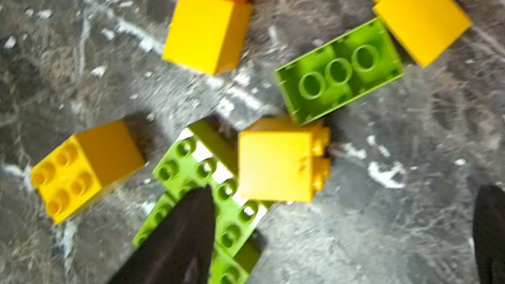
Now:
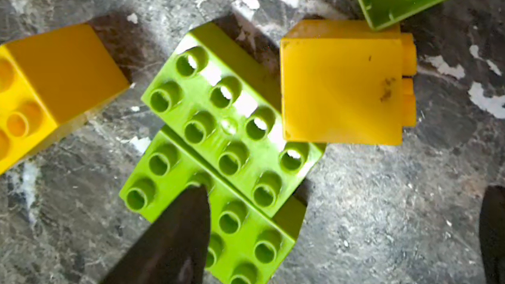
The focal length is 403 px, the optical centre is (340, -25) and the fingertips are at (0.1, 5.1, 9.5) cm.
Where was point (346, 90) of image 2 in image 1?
[278, 166]
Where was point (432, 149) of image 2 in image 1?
[346, 210]
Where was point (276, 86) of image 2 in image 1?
[236, 163]
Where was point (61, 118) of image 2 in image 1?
[103, 183]
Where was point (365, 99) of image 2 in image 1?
[289, 172]
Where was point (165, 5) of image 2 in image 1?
[172, 107]
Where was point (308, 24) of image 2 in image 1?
[262, 121]
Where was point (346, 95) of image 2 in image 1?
[278, 169]
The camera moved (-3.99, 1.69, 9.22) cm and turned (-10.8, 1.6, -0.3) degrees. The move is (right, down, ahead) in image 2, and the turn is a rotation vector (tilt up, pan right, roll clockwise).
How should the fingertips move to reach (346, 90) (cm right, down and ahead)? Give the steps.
In image 1: (278, 166)
Lens distortion: small
With the camera's turn undone = (278, 166) rotated by (10.8, -1.6, 0.3) degrees = (270, 80)
Shift in x = 270 − 346 = -76 px
Pixels from centre = 270 − 340 = -70 px
Depth = (focal length × move right − pixels from centre × move ahead) ÷ shift = (403 × (-3.99) − (-70) × 9.22) ÷ (-76) = (-1607.97 − (-645.4)) ÷ (-76) = -962.57 ÷ (-76) = 12.7 cm
Right of the camera ≈ 0.2 cm
Down from the camera ≈ 3.4 cm
From the fingertips = (right, down, depth) − fingertips = (0.2, 3.4, 12.7) − (0.1, 5.1, 9.5) = (0.1, -1.7, 3.2) cm
Between the fingers? no
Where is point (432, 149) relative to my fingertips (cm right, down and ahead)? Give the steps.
In image 1: (346, 210)
Lens distortion: small
With the camera's turn undone = (346, 210) rotated by (10.8, -1.6, 0.3) degrees = (334, 117)
Shift in x = 334 − 432 = -98 px
Pixels from centre = 334 − 340 = -6 px
Depth = (focal length × move right − pixels from centre × move ahead) ÷ shift = (403 × (-3.99) − (-6) × 9.22) ÷ (-98) = (-1607.97 − (-55.32)) ÷ (-98) = -1552.65 ÷ (-98) = 15.8 cm
Right of the camera ≈ 3.6 cm
Down from the camera ≈ 6.4 cm
From the fingertips = (right, down, depth) − fingertips = (3.6, 6.4, 15.8) − (0.1, 5.1, 9.5) = (3.5, 1.3, 6.3) cm
Between the fingers? no
